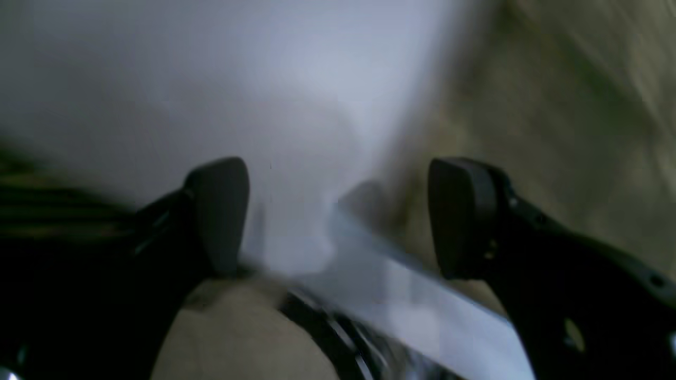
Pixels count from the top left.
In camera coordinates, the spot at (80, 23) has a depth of 14.6 cm.
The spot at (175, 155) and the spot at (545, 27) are 19.9 cm apart.
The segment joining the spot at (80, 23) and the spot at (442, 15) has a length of 18.7 cm.
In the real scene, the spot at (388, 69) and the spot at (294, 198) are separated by 7.9 cm, point to point.
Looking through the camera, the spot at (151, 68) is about 14.4 cm away.
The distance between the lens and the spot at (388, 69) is 14.4 cm.
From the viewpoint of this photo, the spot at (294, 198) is 13.8 cm away.
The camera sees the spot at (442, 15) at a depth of 14.6 cm.
